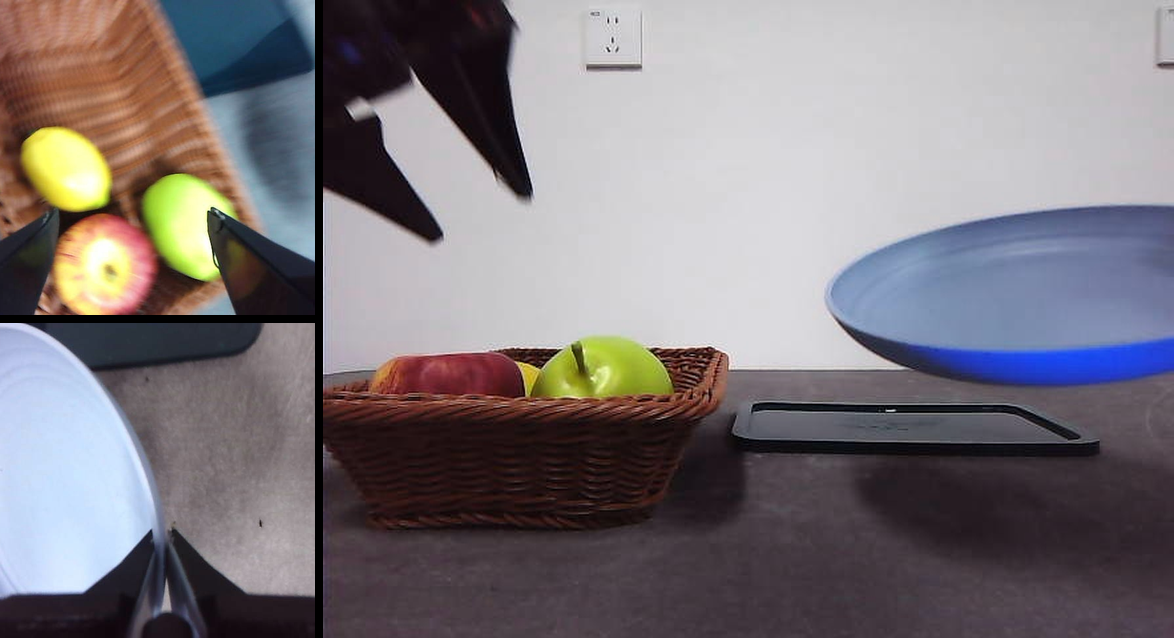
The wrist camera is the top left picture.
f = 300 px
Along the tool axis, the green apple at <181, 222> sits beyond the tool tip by 0.094 m.
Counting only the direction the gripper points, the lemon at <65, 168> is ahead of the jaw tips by 0.107 m.
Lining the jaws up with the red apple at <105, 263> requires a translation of 0.021 m to the left and 0.070 m down.
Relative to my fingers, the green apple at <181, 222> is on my right.
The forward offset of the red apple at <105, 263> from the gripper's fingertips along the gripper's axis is 0.063 m.
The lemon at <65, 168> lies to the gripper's left.
